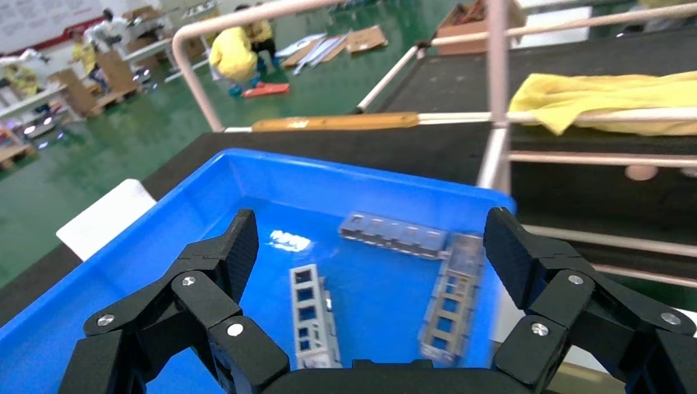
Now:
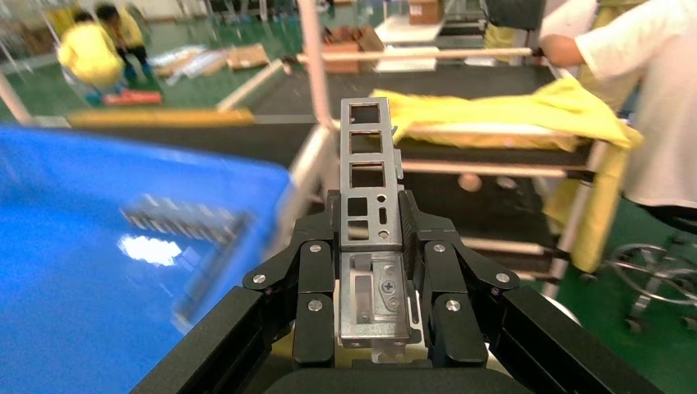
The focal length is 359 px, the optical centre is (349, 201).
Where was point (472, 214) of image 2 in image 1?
[645, 210]
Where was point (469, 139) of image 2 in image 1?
[662, 126]
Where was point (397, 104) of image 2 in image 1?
[562, 89]
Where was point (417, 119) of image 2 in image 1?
[593, 107]
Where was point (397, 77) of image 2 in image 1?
[547, 52]
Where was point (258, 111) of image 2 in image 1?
[398, 102]
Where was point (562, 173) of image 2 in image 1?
out of view
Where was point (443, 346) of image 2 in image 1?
on the gripper
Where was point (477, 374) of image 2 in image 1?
on the gripper
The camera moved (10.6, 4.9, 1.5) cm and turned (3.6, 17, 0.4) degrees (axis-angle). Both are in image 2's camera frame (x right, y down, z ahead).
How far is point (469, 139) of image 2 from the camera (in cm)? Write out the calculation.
In image 1: (662, 126)
Lens distortion: small
With the camera's turn undone = (662, 126) rotated by (-3.6, -17, -0.4) degrees = (507, 159)
Parallax in x = 507 - 469 = 38 px
Pixels from centre = 507 - 349 = 158 px
Depth = (focal length · move right - pixels from centre · move ahead) / parallax = (359 · 10.6 - 158 · 1.5) / 38 = (3805.4 - 237) / 38 = 3568.4 / 38 = 93.9 cm
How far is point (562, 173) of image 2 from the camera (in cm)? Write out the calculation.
In image 1: out of view, so can't triangulate
Depth ≈ 93.1 cm
